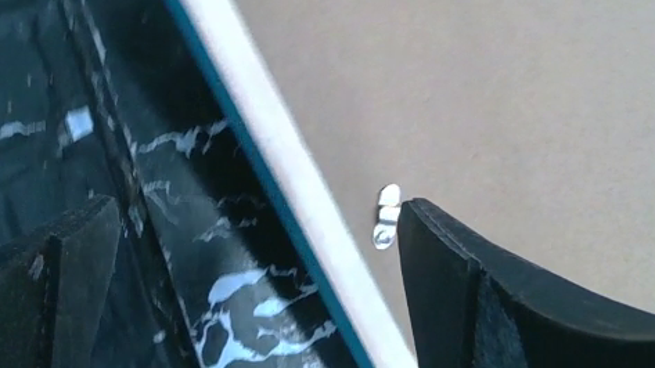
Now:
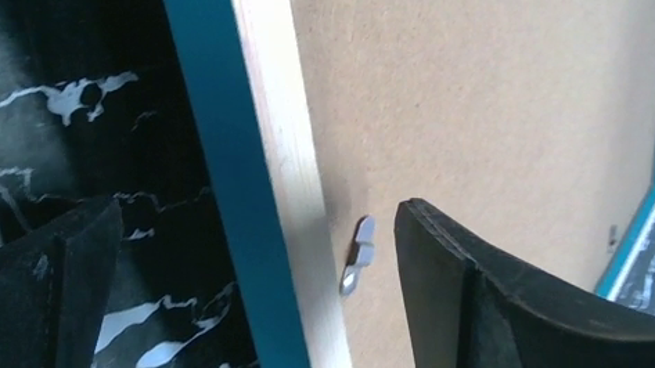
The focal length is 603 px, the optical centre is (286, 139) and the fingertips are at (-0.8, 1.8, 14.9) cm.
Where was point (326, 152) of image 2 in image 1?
[328, 144]
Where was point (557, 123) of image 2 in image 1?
out of view
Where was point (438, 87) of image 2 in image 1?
[452, 84]
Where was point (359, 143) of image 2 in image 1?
[365, 131]
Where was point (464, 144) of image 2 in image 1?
[505, 128]
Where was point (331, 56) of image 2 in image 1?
[318, 75]
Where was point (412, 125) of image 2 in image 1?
[427, 115]
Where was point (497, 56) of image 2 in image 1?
[532, 50]
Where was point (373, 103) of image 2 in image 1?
[372, 102]
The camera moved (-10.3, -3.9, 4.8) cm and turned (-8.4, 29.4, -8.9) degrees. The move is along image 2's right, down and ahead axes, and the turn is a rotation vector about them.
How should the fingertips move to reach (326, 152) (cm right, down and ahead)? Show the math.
Same point in image 1: (328, 144)
Lens distortion: small
With the camera's turn undone = (328, 144) rotated by (8.4, -29.4, 8.9) degrees = (5, 30)
Parallax in x = 5 - 326 = -321 px
Pixels from centre = 5 - 286 = -281 px
Depth = (focal length * move right - pixels from centre * move ahead) / parallax = (603 * (-10.3) - (-281) * 4.8) / (-321) = (-6210.9 - (-1348.8)) / (-321) = -4862.1 / (-321) = 15.1 cm
Right of the camera = (x - centre x) * depth / focal length = (326 - 286) * 15.1 / 603 = 1.0 cm
Down from the camera = (y - centre y) * depth / focal length = (152 - 139) * 15.1 / 603 = 0.3 cm
Offset = (right, down, depth) - fingertips = (1.0, 0.3, 15.1) - (-0.8, 1.8, 14.9) = (1.8, -1.5, 0.2) cm
Between the fingers? maybe
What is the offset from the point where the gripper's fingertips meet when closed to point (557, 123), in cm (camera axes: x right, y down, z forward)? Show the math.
Same point in image 1: out of view, so can't triangulate
Depth by eye ~ 28.1 cm
Right of the camera = (x - centre x) * depth / focal length = (557 - 286) * 28.1 / 603 = 12.6 cm
Down from the camera = (y - centre y) * depth / focal length = (123 - 139) * 28.1 / 603 = -0.7 cm
Offset = (right, down, depth) - fingertips = (12.6, -0.7, 28.1) - (-0.8, 1.8, 14.9) = (13.4, -2.5, 13.2) cm
Between the fingers? no
